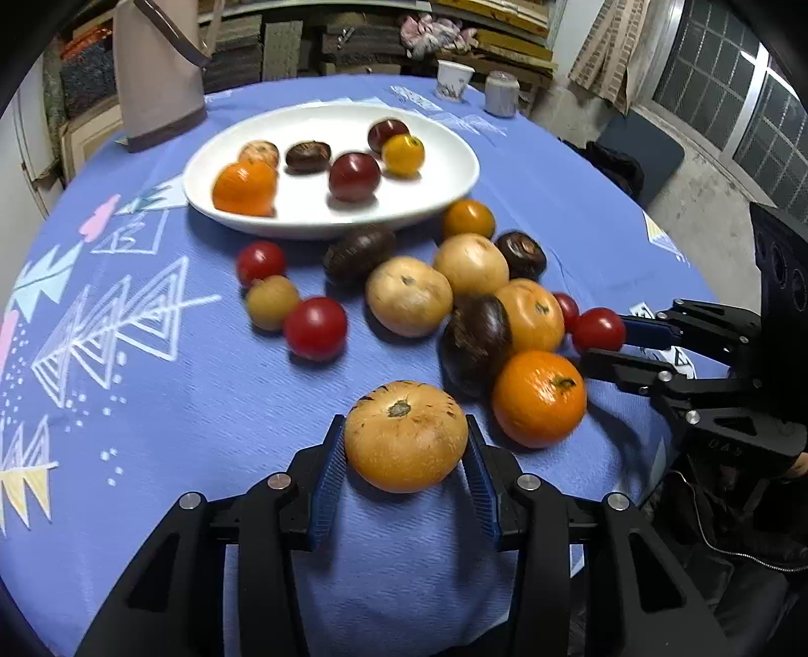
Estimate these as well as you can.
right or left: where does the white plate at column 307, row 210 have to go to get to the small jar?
Right
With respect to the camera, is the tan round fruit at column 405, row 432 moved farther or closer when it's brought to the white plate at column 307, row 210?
Farther
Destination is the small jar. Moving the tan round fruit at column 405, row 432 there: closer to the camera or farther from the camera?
Farther
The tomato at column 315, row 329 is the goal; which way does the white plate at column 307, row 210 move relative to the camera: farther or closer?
Closer
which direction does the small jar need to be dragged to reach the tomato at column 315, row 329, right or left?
Left
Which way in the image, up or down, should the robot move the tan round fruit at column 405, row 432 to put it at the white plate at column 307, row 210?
Up
